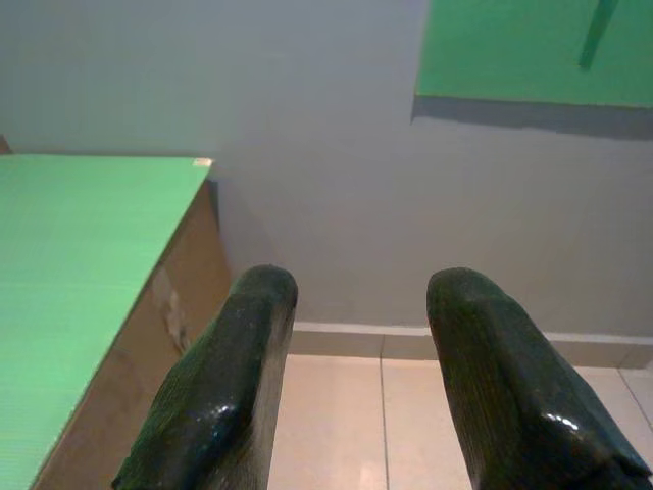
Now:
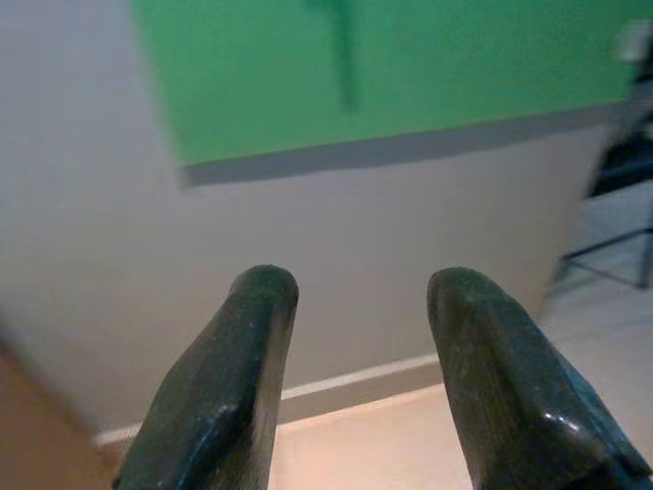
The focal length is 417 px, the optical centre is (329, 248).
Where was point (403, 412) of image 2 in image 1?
hidden
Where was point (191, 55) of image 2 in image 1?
out of view
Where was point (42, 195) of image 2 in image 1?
[291, 97]
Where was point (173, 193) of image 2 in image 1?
[395, 119]
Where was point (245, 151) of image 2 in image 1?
[473, 93]
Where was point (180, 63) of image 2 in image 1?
[454, 2]
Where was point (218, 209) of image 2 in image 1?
[424, 143]
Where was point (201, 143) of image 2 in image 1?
[440, 78]
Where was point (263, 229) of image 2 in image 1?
[453, 171]
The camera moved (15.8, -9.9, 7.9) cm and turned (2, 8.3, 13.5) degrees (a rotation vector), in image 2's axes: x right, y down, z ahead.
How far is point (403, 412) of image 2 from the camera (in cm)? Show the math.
Match in image 1: hidden, so can't triangulate
Estimated depth ≈ 86.5 cm
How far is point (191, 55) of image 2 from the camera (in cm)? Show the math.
Match in image 1: out of view, so can't triangulate
Estimated depth ≈ 41.4 cm
